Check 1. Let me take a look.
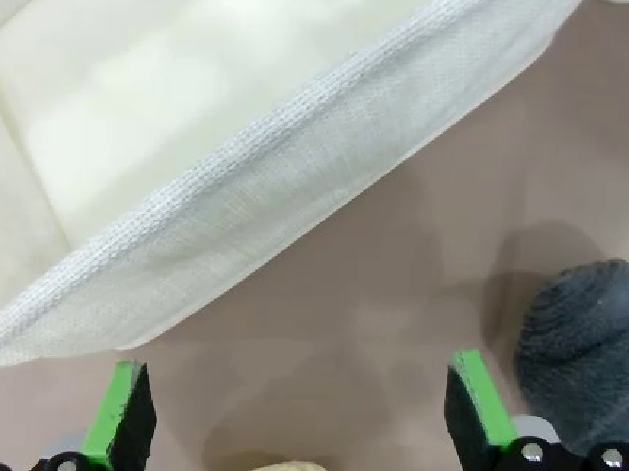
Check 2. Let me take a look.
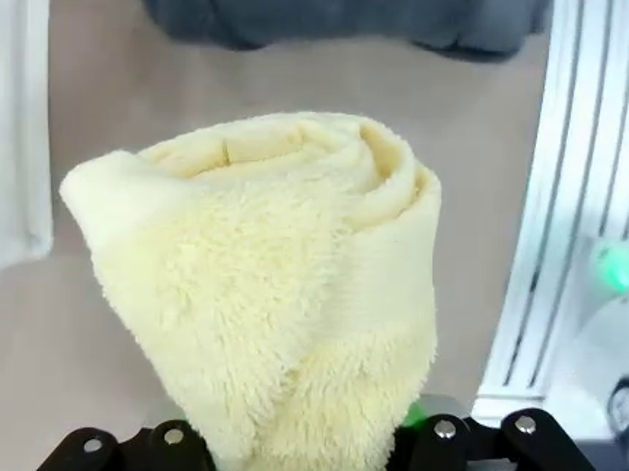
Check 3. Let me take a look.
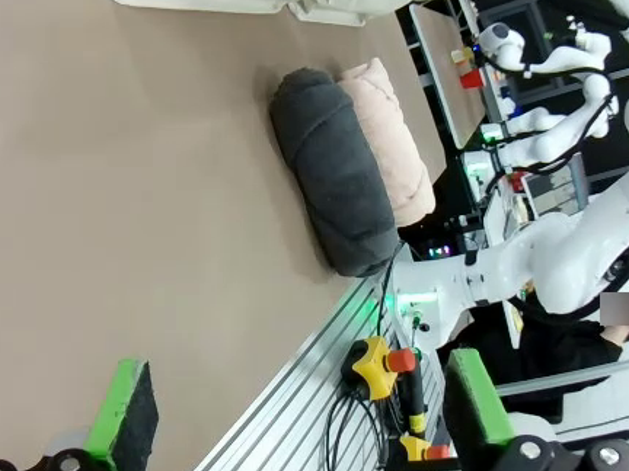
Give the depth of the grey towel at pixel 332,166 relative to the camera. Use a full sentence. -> The distance between the lens and the grey towel at pixel 332,166 is 19.3 inches.
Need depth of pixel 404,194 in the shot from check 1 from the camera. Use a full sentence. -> Relative to the camera, pixel 404,194 in the shot from check 1 sits at a depth of 9.7 inches.
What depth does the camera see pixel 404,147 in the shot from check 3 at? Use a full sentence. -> The z-distance from the camera to pixel 404,147 in the shot from check 3 is 25.7 inches.
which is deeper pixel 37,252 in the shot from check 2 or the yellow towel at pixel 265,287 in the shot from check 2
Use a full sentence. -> Given pixel 37,252 in the shot from check 2 and the yellow towel at pixel 265,287 in the shot from check 2, the farther one from the lens is pixel 37,252 in the shot from check 2.
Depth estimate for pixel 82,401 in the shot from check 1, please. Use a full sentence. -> As far as I can tell, pixel 82,401 in the shot from check 1 is 9.8 inches from the camera.
